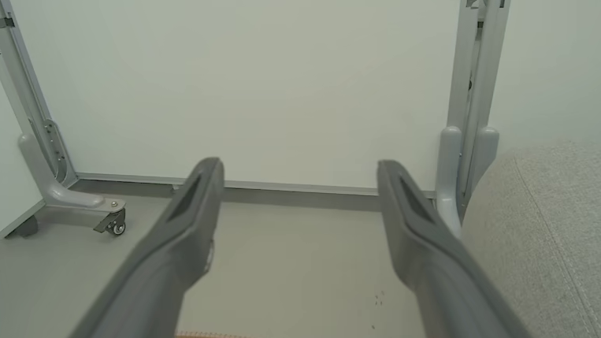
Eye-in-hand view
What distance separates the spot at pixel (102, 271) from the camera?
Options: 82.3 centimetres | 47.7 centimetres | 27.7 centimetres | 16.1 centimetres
82.3 centimetres
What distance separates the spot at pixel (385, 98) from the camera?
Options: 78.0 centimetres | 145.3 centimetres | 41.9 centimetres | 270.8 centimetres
78.0 centimetres
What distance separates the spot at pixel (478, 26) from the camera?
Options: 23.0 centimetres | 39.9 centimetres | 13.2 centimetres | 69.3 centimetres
69.3 centimetres
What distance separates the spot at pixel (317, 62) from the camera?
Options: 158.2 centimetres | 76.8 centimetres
76.8 centimetres
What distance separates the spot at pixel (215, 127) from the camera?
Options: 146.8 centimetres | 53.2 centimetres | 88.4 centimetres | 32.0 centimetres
88.4 centimetres
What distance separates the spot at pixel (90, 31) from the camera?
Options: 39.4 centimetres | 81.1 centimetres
81.1 centimetres
